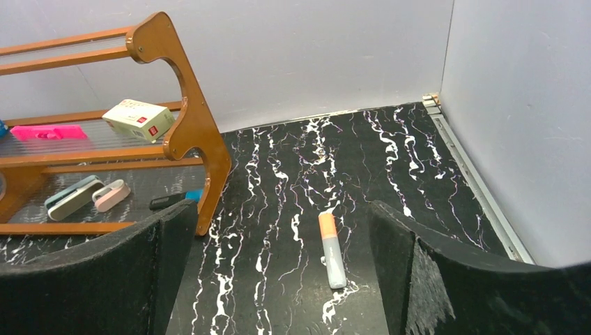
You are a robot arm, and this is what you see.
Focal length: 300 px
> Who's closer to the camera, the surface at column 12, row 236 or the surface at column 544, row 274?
surface at column 544, row 274
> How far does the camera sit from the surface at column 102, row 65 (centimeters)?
64.9
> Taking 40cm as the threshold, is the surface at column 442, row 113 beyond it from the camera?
Yes.
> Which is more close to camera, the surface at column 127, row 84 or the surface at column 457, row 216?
surface at column 457, row 216
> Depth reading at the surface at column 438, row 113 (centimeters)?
63.6
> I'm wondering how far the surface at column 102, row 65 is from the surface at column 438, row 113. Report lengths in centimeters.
72.9
